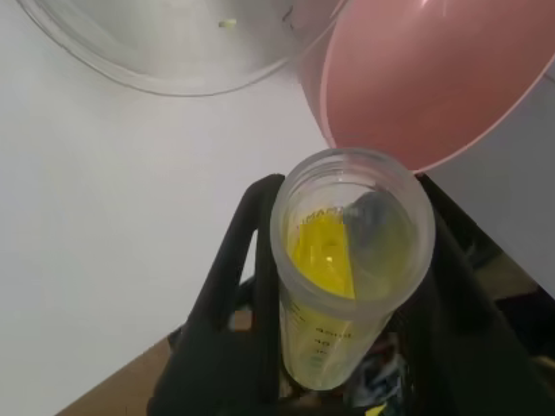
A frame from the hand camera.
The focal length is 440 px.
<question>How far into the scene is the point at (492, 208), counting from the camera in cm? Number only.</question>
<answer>52.9</answer>
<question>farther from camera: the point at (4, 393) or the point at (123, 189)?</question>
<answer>point at (4, 393)</answer>
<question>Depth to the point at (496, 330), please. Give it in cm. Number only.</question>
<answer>7.5</answer>
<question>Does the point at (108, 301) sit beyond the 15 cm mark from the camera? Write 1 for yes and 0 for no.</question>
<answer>1</answer>
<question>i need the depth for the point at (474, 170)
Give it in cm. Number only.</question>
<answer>53.1</answer>
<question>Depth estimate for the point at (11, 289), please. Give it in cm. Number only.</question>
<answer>26.6</answer>
